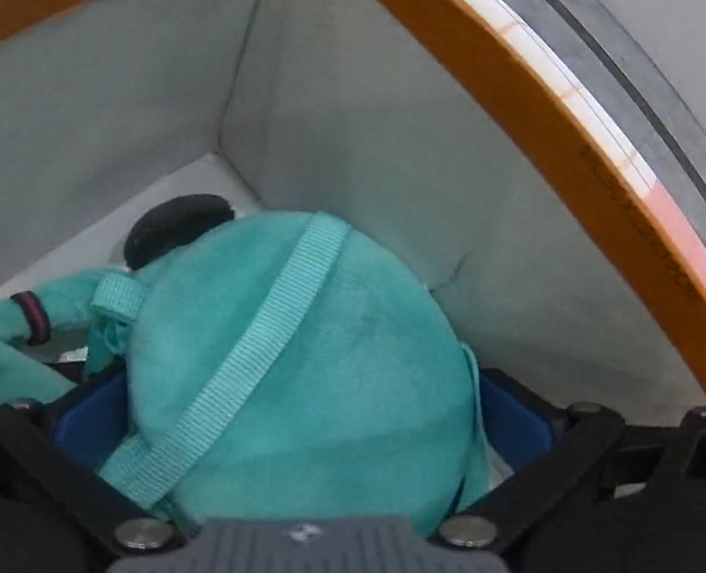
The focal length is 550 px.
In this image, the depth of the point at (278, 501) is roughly 10.7 cm.
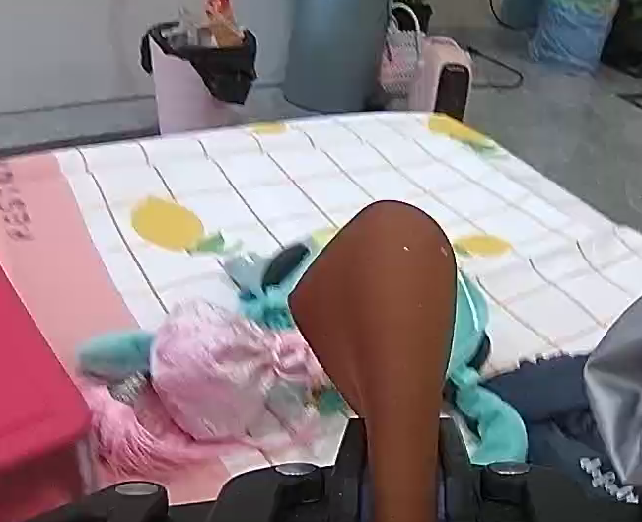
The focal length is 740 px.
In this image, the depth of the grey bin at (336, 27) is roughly 168.3 cm.
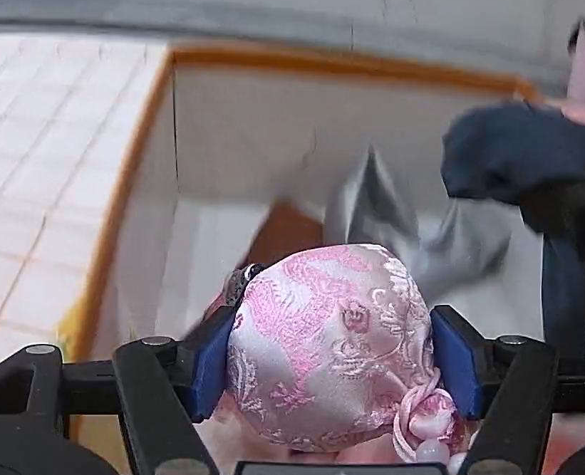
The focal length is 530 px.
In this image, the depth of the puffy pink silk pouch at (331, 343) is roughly 12.1 cm.
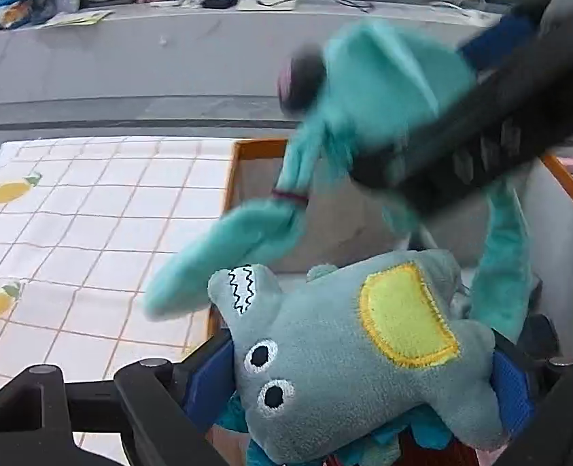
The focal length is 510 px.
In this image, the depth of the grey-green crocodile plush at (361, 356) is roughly 11.4 cm.
